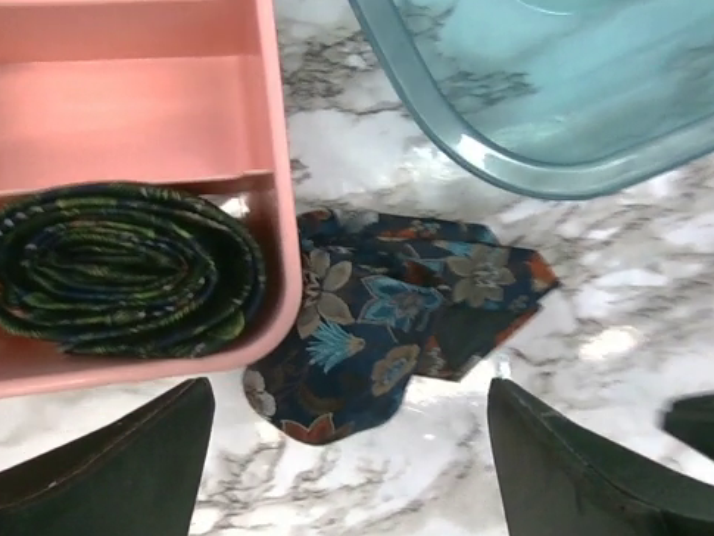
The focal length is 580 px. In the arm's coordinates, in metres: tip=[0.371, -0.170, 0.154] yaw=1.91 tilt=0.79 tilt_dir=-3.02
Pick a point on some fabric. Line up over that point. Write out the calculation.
Fabric: pixel (411, 298)
Going straight down, the gripper lands at: (319, 356)
Error right in the image ≈ 0.034 m
Error up in the image ≈ 0.020 m
Image right, in the arm's axes = (cos(yaw), sin(yaw)) = (cos(1.91), sin(1.91)) = (-0.333, 0.943)
Image up, in the arm's axes = (-sin(yaw), cos(yaw)) = (-0.943, -0.333)
Move = error right * image right + error up * image up = 0.034 * (-0.333, 0.943) + 0.020 * (-0.943, -0.333) = (-0.030, 0.025) m
Goal = tip + move = (0.371, -0.170) + (-0.030, 0.025) = (0.341, -0.145) m
Distance to move = sqrt((-0.030)^2 + 0.025^2) = 0.039 m
Lined up before the move (within 0.02 m)? 0.039 >= 0.02, so no
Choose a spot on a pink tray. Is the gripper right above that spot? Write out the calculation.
Pink tray: pixel (47, 72)
Going straight down, the gripper lands at: (319, 356)
Error right in the image ≈ -0.106 m
Error up in the image ≈ 0.114 m
Image right, in the arm's axes = (cos(yaw), sin(yaw)) = (cos(1.91), sin(1.91)) = (-0.333, 0.943)
Image up, in the arm's axes = (-sin(yaw), cos(yaw)) = (-0.943, -0.333)
Move = error right * image right + error up * image up = -0.106 * (-0.333, 0.943) + 0.114 * (-0.943, -0.333) = (-0.072, -0.138) m
Goal = tip + move = (0.371, -0.170) + (-0.072, -0.138) = (0.299, -0.308) m
Distance to move = sqrt((-0.072)^2 + (-0.138)^2) = 0.156 m
Lined up (within 0.02 m)? 0.156 >= 0.02, so no
